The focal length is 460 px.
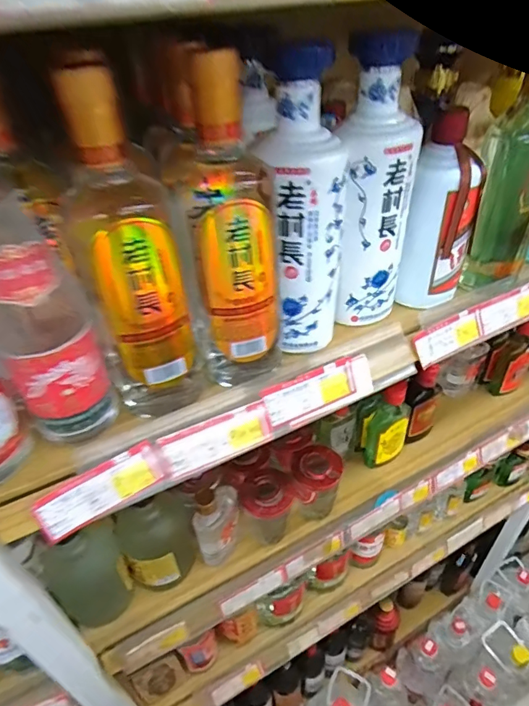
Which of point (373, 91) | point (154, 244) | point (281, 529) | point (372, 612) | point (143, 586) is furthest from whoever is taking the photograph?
point (372, 612)

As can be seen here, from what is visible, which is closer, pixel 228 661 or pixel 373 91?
pixel 373 91

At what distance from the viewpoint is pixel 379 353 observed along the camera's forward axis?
0.45 m

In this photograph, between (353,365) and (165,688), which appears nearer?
(353,365)

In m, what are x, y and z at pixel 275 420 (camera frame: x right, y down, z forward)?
(0.010, 0.060, 0.409)

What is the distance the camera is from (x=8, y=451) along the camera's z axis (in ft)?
1.11

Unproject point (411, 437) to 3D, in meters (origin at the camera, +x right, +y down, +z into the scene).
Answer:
(0.233, 0.133, 0.725)

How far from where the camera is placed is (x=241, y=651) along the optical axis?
774 mm

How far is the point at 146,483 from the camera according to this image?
37.2 centimetres

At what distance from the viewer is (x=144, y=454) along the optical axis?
14.45 inches

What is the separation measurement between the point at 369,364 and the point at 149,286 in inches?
9.02

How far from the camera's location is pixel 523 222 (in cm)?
48.0

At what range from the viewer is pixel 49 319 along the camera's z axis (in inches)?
14.19

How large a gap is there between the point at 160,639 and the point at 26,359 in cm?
40.4

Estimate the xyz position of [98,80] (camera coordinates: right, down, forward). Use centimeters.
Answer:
(-9.0, -14.8, 24.9)

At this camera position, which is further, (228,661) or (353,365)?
(228,661)

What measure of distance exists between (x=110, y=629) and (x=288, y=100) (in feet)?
1.92

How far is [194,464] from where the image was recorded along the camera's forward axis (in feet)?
1.26

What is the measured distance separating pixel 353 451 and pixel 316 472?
151mm

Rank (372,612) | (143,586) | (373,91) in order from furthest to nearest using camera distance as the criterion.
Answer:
1. (372,612)
2. (143,586)
3. (373,91)

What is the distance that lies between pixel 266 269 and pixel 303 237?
43 mm

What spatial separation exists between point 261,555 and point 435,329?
36.7 centimetres

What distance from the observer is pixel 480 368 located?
2.620ft
